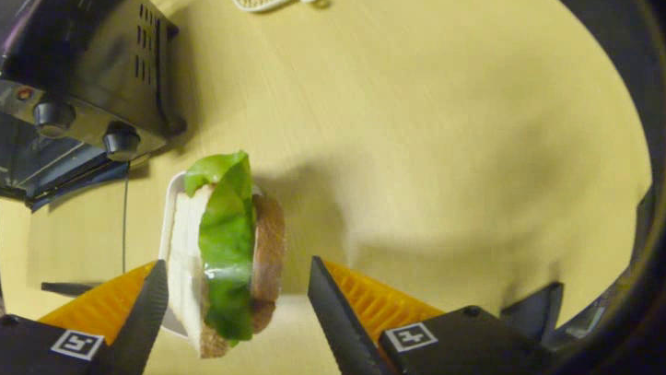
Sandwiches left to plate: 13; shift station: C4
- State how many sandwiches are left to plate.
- There are 13 sandwiches left to plate.
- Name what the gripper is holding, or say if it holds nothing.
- Nothing yet
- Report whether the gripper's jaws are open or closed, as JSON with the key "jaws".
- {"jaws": "open"}
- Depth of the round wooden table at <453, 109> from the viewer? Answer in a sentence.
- It's 22.9 cm away.
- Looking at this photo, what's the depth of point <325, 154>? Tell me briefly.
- 24.5 cm from the camera.
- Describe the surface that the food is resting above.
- A pale, wood-coloured tabletop
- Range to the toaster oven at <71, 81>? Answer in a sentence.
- It's 15.1 cm away.
